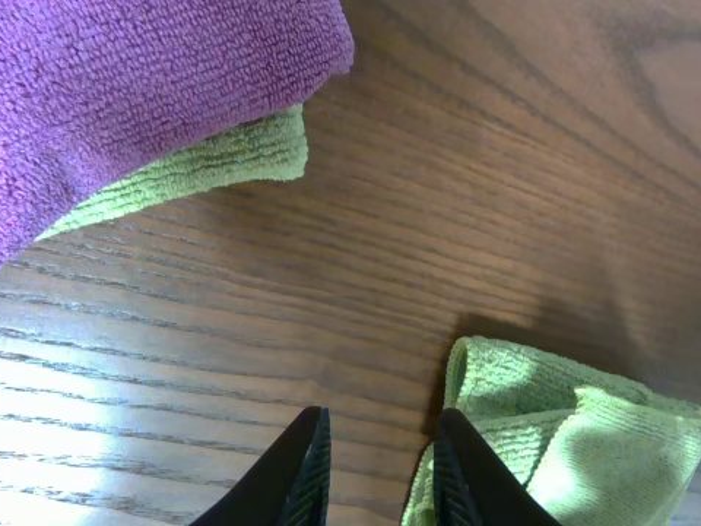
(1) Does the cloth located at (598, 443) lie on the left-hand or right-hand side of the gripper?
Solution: right
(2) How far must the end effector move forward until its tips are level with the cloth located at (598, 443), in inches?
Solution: 3
